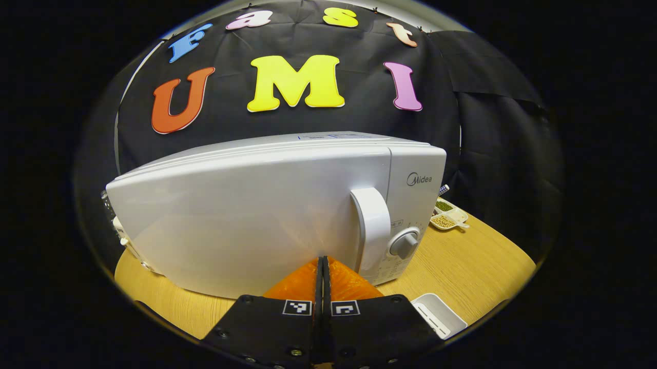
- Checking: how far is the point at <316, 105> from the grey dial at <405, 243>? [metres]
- 0.534 metres
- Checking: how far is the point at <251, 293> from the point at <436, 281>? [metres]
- 0.288 metres
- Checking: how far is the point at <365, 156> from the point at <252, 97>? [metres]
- 0.526 metres
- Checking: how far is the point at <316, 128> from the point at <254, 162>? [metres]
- 0.480 metres
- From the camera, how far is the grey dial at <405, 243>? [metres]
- 0.141 metres
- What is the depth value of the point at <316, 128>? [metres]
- 0.523 metres
